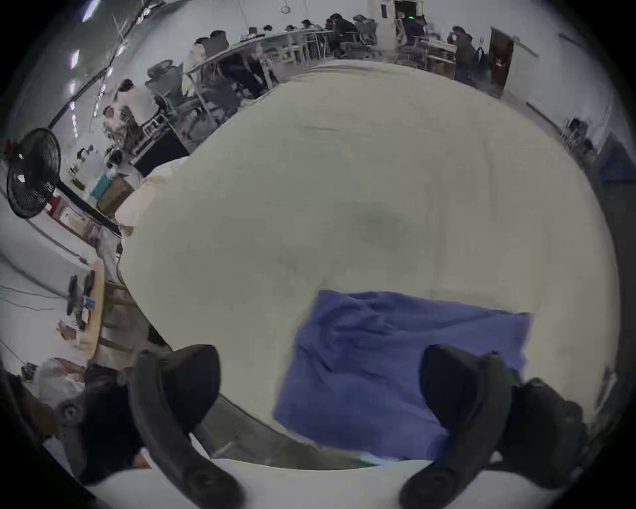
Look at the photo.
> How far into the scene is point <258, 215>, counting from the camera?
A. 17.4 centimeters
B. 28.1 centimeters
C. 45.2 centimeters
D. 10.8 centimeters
B. 28.1 centimeters
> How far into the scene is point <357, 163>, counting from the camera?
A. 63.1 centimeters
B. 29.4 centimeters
B. 29.4 centimeters
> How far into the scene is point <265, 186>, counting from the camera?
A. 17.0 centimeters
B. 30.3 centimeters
B. 30.3 centimeters
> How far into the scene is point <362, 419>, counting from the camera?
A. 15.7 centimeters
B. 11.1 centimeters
A. 15.7 centimeters
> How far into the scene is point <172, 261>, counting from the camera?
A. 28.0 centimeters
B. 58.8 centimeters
A. 28.0 centimeters
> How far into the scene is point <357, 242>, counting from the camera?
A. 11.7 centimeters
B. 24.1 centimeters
B. 24.1 centimeters
